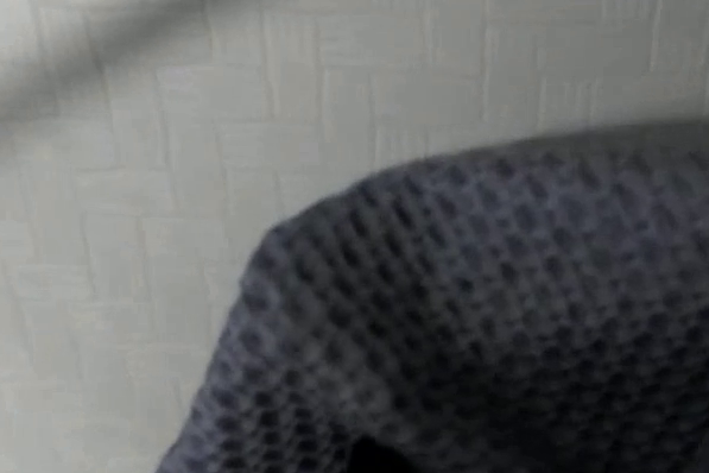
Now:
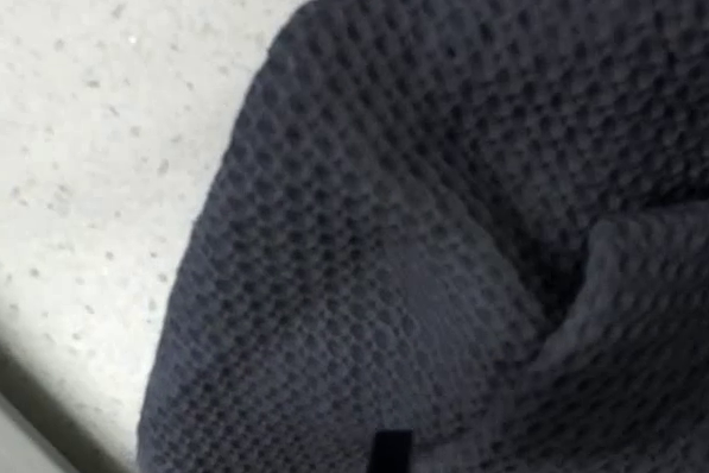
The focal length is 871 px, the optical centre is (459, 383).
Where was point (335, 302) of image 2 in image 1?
moved
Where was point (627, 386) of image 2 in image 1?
moved
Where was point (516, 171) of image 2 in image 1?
moved
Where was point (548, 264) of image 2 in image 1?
moved
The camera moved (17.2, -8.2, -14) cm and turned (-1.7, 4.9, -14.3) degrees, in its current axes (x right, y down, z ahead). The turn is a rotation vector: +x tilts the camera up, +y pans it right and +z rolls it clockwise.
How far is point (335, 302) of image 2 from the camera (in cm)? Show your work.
In image 1: it moved, so can't triangulate
Estimated depth ≈ 18.1 cm
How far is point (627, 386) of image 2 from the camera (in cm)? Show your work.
In image 1: it moved, so can't triangulate
Estimated depth ≈ 18.1 cm
